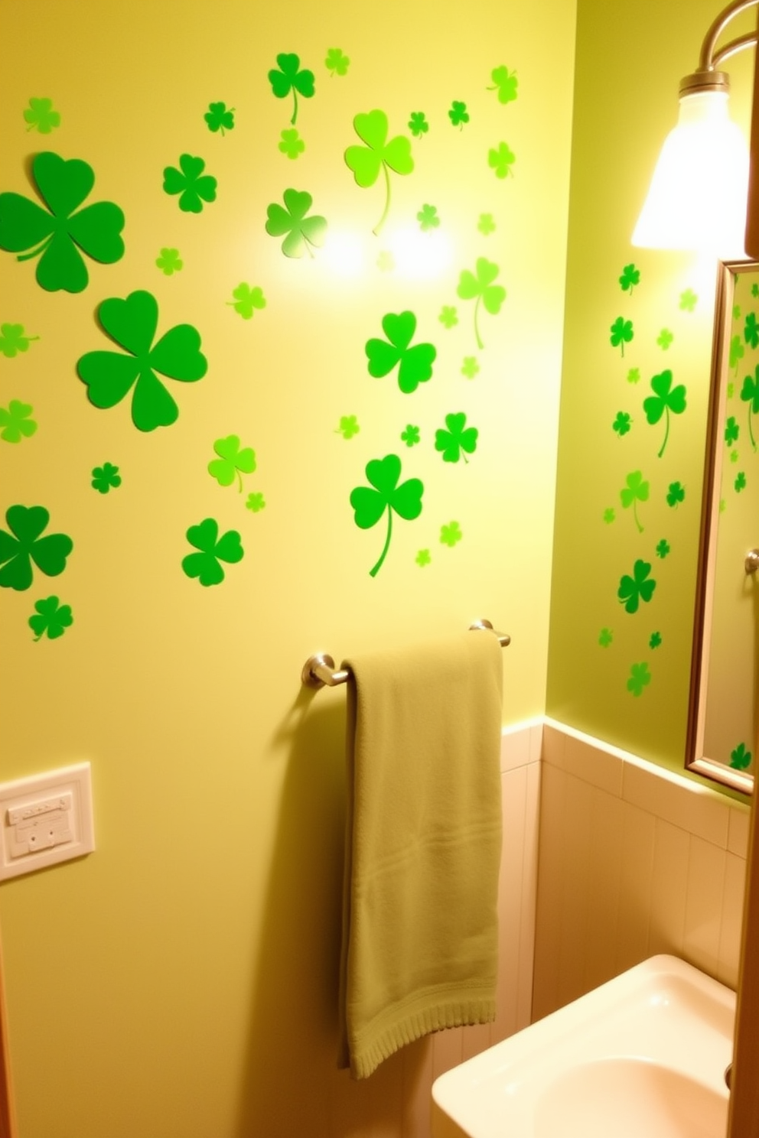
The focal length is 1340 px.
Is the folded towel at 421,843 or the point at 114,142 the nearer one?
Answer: The point at 114,142.
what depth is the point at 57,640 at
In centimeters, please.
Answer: 147 cm.
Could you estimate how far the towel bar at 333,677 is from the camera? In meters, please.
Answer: 1.63 m.
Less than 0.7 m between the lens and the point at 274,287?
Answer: No.
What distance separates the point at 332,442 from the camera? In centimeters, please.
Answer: 165 cm.
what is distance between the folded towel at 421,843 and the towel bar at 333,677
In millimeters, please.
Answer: 274 mm.
